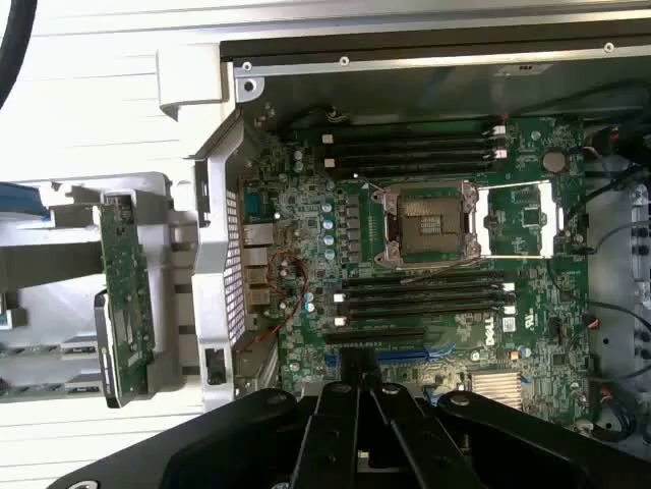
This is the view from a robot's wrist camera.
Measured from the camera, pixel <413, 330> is 35.9 cm away.
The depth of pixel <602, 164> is 35.8 cm.
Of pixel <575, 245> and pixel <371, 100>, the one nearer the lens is pixel <371, 100>.
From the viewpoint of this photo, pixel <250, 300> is 34.3 cm away.
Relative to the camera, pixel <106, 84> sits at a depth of 37.1 cm.
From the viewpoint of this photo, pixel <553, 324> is 36.6 cm away.
